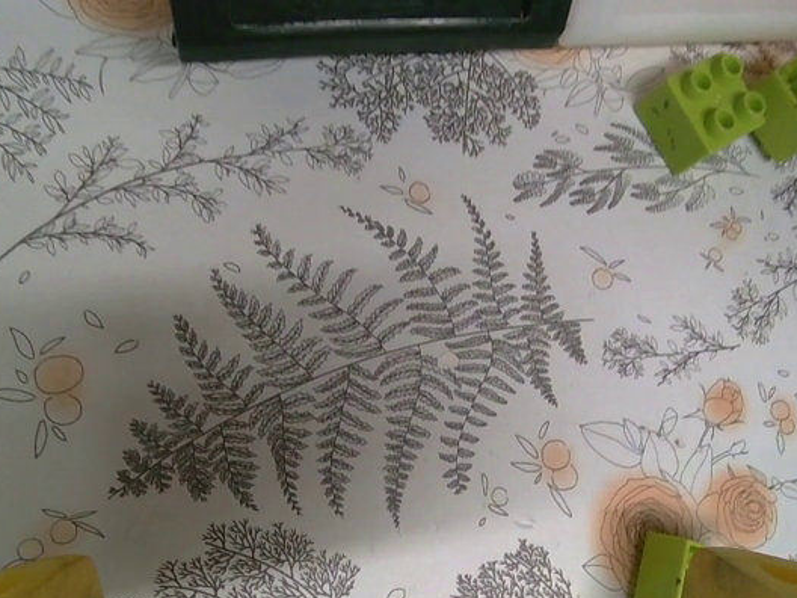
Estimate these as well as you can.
Prompt: Which side of the lime green lego at pixel x=702, y=109 do I put my fingers on to slide it farther from the gripper, right or left, in the camera view?
Options: right | left
Response: left

Prompt: Suppose the lime green lego at pixel x=702, y=109 gets flicked horizontally so it crosses the whole picture before leaving. Does it go left or right?
Options: right | left
Response: left

